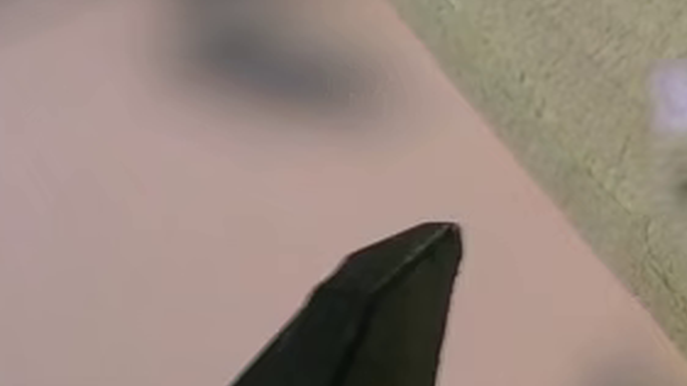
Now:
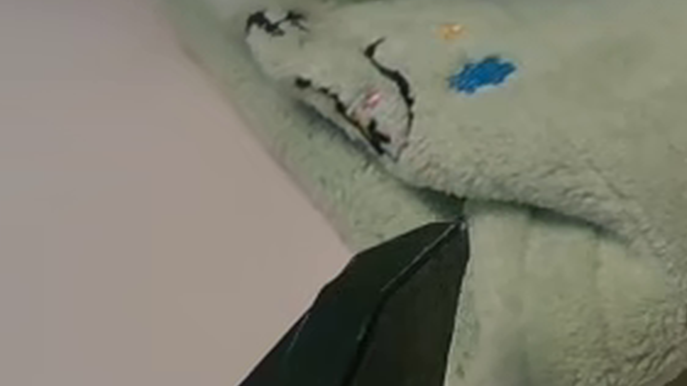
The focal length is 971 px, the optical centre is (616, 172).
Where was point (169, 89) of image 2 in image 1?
[659, 374]
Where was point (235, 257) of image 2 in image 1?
out of view
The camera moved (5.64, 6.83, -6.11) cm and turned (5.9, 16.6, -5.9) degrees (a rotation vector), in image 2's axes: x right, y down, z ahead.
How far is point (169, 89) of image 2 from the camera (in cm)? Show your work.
Match in image 1: (659, 374)
Lens distortion: small
Without the rotation = (659, 374) rotated by (-5.9, -16.6, 5.9) degrees = (342, 479)
Disparity in y = 479 - 89 = 390 px
Pixels from centre = 479 - 172 = 307 px
Depth = (focal length × move down - pixels from centre × move ahead) / disparity = (971 × 6.83 - 307 × (-6.11)) / 390 = (6631.93 - (-1875.77)) / 390 = 8507.7 / 390 = 21.8 cm
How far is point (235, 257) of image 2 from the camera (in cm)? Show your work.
Match in image 1: out of view, so can't triangulate
Depth by eye ≈ 18.9 cm
